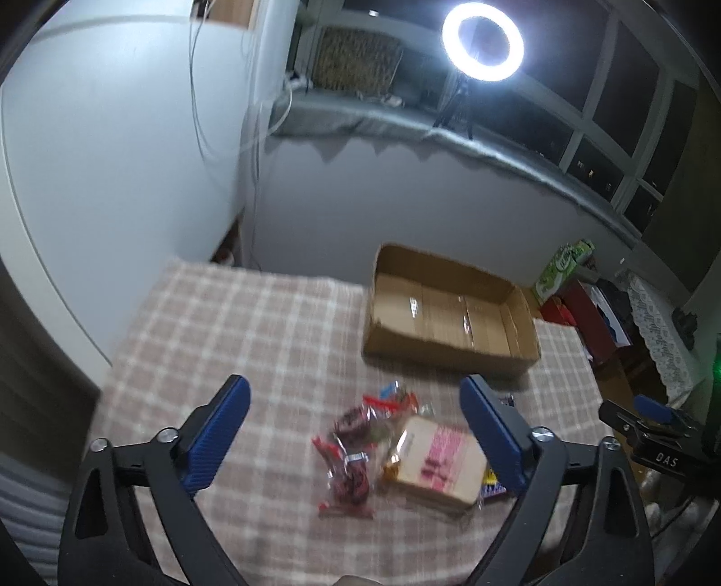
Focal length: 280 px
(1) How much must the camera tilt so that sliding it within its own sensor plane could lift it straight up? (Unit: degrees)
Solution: 44
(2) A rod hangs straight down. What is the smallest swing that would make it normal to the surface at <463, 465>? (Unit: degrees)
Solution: 3
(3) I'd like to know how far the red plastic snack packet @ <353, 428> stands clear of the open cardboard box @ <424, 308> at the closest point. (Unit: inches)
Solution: 3.2
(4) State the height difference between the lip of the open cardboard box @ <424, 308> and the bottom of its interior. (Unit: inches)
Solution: 2.3
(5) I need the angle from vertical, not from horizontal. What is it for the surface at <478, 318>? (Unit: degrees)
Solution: 87
